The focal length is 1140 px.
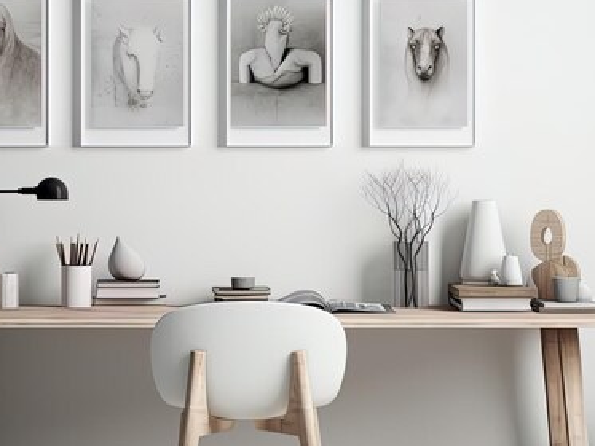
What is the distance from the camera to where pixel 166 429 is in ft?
13.3

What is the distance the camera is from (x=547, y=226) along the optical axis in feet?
12.9

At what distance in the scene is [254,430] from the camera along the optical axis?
13.3ft

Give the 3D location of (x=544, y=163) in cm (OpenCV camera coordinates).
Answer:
(88, -21, 411)

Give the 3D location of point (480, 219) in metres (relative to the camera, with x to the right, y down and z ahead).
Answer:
(0.63, -0.01, 3.96)

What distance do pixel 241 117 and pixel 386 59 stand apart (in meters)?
0.55

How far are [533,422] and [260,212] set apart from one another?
1.23 m

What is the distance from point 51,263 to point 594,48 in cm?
207

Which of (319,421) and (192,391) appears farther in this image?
(319,421)

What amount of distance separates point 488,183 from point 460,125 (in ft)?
0.77

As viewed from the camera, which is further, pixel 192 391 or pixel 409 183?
pixel 409 183

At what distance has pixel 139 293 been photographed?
3.87 meters

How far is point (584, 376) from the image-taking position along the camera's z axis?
4.12 metres

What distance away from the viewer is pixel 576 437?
359 cm

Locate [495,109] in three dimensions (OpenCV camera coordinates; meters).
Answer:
(0.70, -0.41, 4.10)

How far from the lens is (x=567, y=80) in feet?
13.5

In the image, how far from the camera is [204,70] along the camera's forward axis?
13.3 ft

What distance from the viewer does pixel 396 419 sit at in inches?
161

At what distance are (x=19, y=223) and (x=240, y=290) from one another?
2.75 feet

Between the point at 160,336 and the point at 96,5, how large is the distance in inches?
55.2

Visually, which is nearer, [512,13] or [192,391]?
[192,391]
